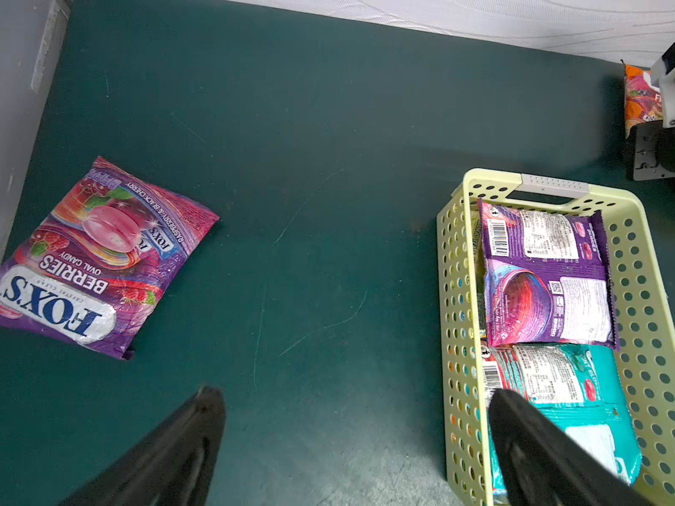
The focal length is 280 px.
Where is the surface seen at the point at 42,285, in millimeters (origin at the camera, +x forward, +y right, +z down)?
(254, -243, 25)

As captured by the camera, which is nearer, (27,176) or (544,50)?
(27,176)

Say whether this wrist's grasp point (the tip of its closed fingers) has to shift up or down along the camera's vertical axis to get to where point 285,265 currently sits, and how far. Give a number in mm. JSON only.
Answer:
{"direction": "up", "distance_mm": 36}

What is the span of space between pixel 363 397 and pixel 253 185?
0.243 m

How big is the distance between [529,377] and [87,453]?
1.278 feet

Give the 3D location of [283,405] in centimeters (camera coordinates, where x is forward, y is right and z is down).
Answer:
(27.8, -5.0, 13.6)

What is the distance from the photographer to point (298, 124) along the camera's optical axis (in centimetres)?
35.1

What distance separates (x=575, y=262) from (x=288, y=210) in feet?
1.004

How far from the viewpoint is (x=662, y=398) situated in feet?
0.816

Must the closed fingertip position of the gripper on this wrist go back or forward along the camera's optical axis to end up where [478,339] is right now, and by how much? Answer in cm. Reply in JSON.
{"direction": "forward", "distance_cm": 13.2}

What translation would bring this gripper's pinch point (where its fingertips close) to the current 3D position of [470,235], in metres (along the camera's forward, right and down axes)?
(0.155, 0.115, -0.063)

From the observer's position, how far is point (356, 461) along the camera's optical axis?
0.273 meters

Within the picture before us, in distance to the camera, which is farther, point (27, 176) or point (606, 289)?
point (27, 176)

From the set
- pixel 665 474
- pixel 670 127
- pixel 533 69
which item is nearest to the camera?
pixel 665 474

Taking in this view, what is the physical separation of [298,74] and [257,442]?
0.394m

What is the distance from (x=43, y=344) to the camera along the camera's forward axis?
0.889 ft

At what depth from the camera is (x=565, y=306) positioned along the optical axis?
257 millimetres

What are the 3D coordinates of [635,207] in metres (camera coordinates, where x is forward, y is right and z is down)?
(0.280, 0.322, -0.045)

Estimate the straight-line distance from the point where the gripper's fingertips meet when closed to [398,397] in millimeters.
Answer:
220

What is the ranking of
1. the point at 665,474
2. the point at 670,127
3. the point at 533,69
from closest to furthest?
the point at 665,474 < the point at 670,127 < the point at 533,69

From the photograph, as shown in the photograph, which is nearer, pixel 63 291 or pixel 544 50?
pixel 63 291

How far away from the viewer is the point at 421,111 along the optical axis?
375mm

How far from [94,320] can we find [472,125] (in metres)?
0.467

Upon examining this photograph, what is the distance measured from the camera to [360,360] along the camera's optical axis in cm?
29.4

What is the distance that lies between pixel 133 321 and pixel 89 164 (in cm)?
17.2

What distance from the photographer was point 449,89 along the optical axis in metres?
0.389

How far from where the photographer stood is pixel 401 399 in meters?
0.289
